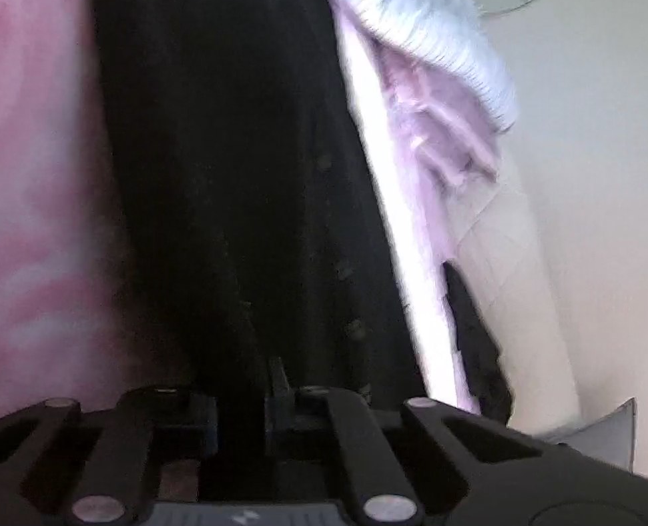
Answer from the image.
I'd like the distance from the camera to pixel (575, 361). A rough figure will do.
130 centimeters

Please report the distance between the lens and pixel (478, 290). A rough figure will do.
124 centimeters

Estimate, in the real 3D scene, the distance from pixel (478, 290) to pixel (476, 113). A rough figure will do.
44 centimeters

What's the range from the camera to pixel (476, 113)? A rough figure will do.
118 centimeters

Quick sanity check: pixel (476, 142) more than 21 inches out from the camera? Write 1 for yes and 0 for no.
1

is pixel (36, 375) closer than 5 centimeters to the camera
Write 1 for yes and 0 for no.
0

